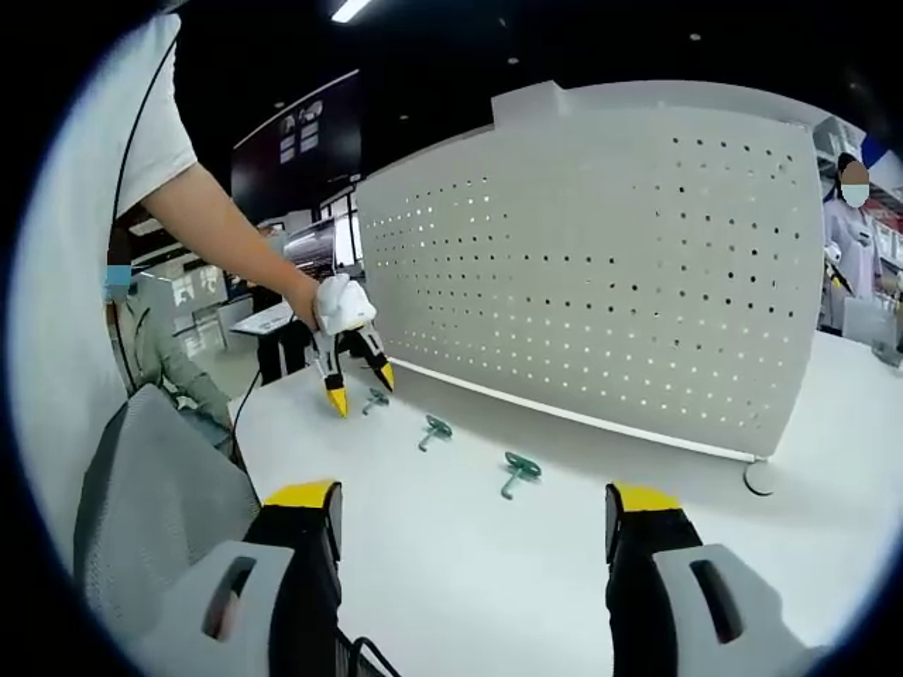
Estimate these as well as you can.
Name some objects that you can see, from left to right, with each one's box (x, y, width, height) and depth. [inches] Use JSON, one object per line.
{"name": "black display screen", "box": [231, 75, 130, 148], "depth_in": 24.0}
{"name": "white pegboard", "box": [358, 109, 465, 348], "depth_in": 10.0}
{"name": "green pegboard hook", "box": [418, 415, 35, 36], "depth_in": 14.7}
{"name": "green pegboard hook", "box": [501, 451, 41, 48], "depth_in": 11.5}

